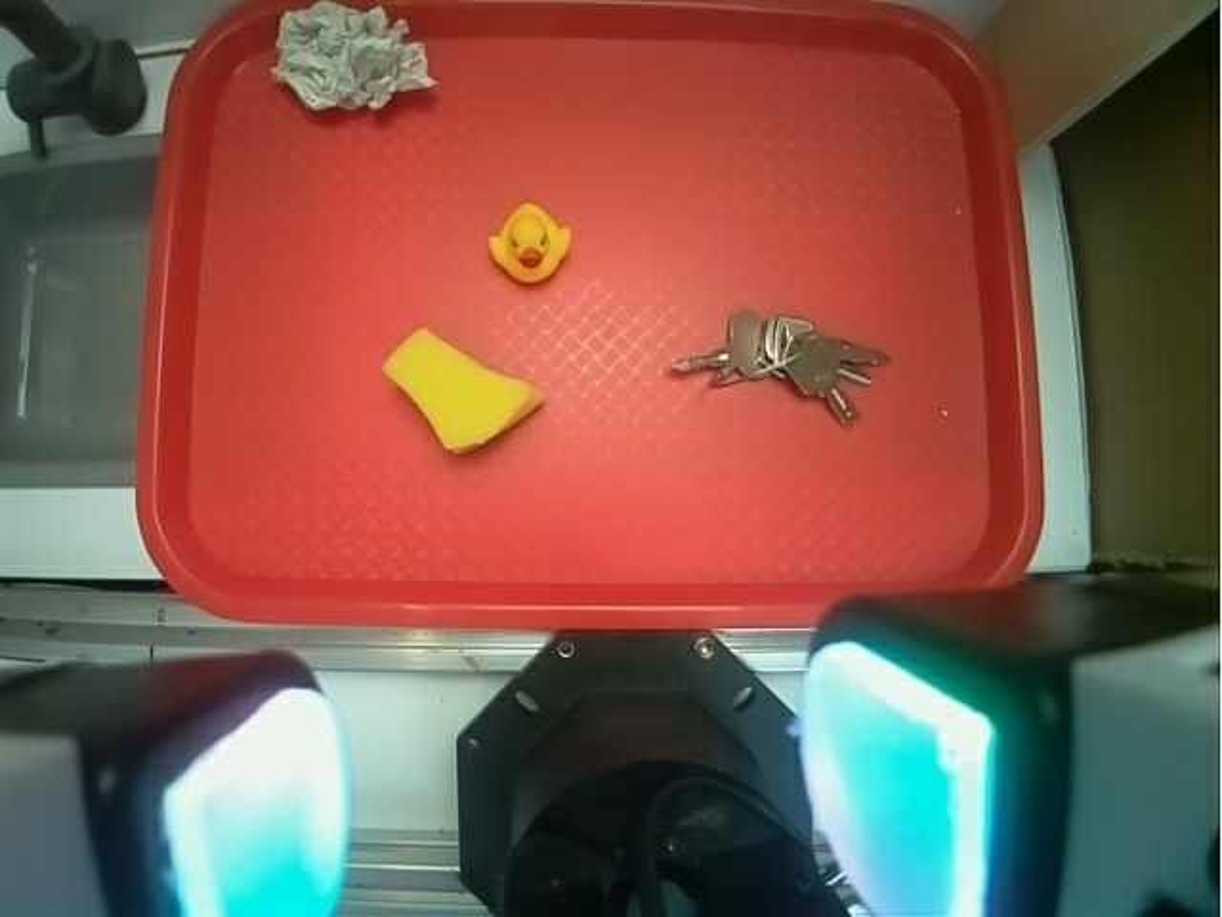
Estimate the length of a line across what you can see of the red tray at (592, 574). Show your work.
True size ~ 40.7 cm
Edges: (147, 314), (1030, 314)
Size in pixels = 1030 - 147 = 883 px
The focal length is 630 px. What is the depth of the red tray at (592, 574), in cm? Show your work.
Depth = focal length * true size / size in pixels = 630 * 40.7 / 883 = 29.0 cm
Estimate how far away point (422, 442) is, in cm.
28.2
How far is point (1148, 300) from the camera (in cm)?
26.4
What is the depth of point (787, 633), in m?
0.280
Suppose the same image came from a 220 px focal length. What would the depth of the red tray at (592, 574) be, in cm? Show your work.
Depth = focal length * true size / size in pixels = 220 * 40.7 / 883 = 10.1 cm
